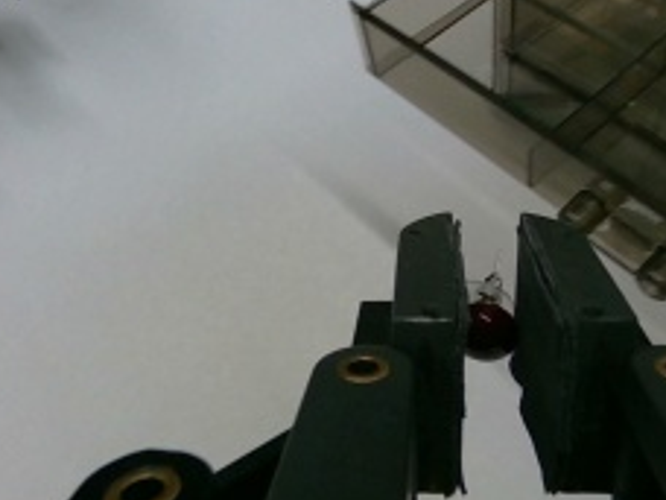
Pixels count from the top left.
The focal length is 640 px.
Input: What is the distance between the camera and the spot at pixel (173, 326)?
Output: around 265 mm
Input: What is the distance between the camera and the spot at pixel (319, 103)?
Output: around 322 mm
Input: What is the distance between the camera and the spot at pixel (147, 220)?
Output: around 300 mm
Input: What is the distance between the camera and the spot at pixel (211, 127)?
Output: around 327 mm
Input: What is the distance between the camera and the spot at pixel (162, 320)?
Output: around 268 mm
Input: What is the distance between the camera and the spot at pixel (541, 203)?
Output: around 260 mm
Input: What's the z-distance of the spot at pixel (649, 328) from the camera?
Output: around 219 mm
